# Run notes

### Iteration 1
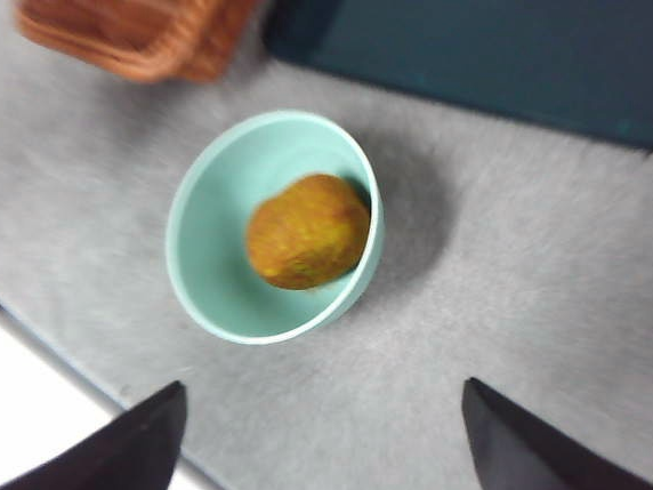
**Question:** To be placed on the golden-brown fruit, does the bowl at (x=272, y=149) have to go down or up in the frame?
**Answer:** down


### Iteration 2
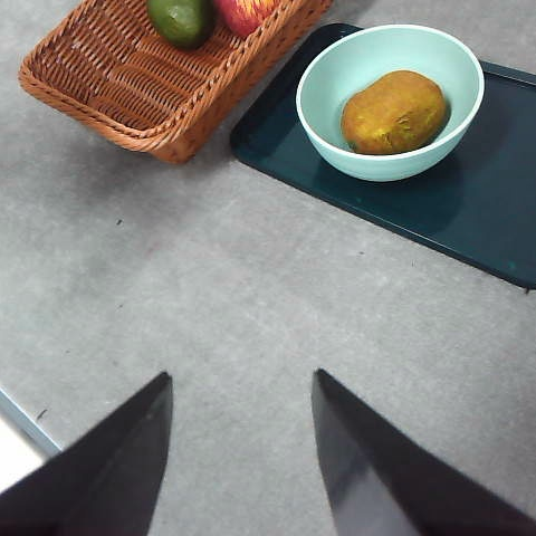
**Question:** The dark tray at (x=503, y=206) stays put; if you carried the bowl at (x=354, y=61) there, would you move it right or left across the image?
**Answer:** right

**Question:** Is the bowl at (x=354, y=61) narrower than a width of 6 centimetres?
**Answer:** no

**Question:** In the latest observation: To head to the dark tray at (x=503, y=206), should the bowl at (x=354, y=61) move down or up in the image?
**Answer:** down

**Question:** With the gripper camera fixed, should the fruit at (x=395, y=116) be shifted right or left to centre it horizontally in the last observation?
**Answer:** left

